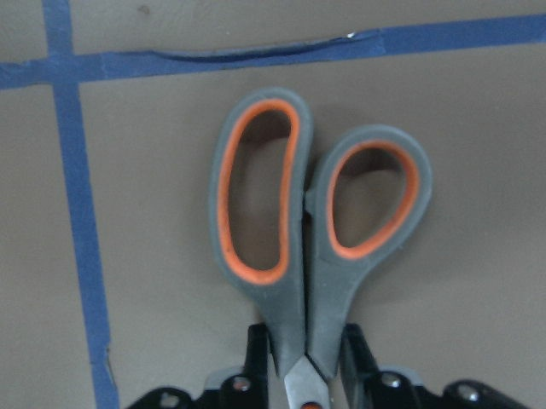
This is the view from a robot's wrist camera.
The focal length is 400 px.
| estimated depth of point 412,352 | 0.16 metres |
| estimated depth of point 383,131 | 0.14 metres |
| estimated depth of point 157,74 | 0.15 metres |
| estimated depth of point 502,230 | 0.15 metres |
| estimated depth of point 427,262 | 0.15 metres |
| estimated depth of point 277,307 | 0.14 metres |
